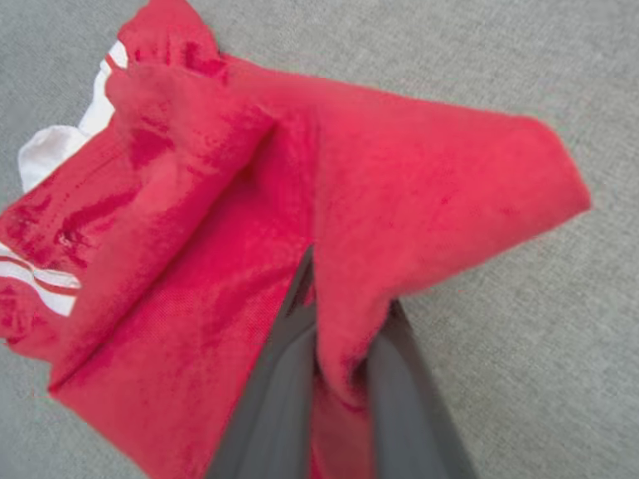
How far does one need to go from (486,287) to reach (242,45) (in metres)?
0.17

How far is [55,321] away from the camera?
0.19 m

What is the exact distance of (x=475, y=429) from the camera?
0.471 feet

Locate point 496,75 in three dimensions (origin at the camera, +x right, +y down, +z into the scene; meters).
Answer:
(0.074, -0.069, 0.168)

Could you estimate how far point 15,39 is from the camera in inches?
10.33

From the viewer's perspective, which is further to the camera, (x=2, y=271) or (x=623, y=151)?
(x=2, y=271)

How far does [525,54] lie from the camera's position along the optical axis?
16.7 centimetres

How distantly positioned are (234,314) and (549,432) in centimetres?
11.5

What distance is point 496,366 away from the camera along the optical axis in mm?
145

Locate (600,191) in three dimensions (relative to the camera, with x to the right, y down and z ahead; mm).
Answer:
(104, -18, 148)

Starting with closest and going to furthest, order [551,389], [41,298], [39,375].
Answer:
1. [551,389]
2. [41,298]
3. [39,375]

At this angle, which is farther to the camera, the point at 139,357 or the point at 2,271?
the point at 2,271

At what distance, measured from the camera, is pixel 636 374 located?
0.13m

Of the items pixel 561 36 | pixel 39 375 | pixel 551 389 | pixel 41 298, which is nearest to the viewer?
pixel 551 389

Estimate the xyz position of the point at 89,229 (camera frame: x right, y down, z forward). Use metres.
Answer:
(-0.102, -0.004, 0.180)

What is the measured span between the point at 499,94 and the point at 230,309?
0.14 metres

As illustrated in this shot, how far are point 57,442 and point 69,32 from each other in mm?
235

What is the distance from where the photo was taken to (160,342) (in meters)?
0.15

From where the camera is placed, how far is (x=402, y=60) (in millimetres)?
180

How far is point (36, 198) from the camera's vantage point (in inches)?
7.31

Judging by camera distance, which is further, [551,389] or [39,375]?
[39,375]

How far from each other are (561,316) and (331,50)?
14.9 centimetres

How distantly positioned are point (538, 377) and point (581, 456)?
2.7 centimetres
